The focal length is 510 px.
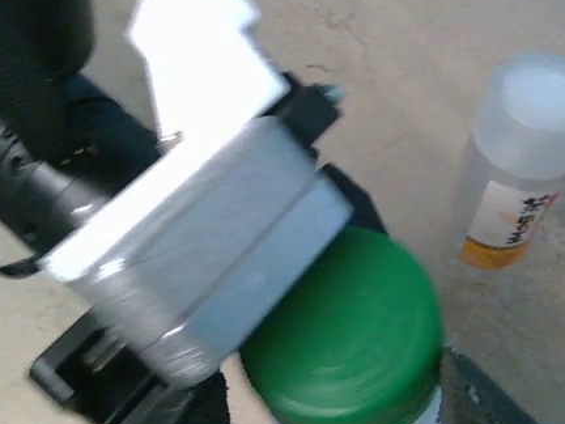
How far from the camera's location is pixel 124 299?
0.242 ft

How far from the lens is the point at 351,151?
1.372ft

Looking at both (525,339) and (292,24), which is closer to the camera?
(525,339)

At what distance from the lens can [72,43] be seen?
0.463 ft

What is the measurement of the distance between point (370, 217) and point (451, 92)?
0.340 m

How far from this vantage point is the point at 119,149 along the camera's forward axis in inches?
6.25

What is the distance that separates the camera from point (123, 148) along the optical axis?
0.523ft

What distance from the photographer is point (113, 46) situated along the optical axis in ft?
1.687

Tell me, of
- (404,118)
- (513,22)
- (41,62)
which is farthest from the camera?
(513,22)

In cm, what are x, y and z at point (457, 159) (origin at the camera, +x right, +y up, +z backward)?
(14.2, 4.3, -40.6)

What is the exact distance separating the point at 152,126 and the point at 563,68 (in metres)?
0.324

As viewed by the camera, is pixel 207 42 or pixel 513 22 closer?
pixel 207 42

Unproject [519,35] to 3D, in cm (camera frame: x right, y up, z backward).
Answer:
(23.7, 17.6, -49.1)

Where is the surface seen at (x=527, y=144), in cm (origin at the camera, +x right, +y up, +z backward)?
(11.6, 3.2, -23.3)

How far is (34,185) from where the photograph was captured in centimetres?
15.6

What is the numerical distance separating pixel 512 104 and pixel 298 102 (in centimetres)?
17.2

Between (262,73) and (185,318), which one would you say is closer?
(185,318)

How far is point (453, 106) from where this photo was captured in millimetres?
440

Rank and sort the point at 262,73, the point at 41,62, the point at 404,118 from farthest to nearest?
the point at 404,118
the point at 41,62
the point at 262,73

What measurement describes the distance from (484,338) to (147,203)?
29.5 centimetres

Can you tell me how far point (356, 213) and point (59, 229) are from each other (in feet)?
0.287

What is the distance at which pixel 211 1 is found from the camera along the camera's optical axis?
9.5 cm

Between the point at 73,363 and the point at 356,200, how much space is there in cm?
8.7
